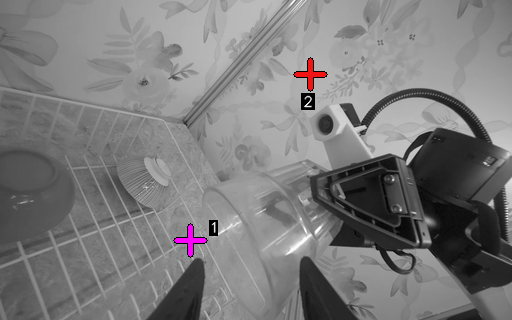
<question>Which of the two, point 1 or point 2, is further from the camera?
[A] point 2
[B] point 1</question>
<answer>A</answer>
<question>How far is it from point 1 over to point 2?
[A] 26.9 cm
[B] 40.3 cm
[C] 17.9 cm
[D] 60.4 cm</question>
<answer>D</answer>
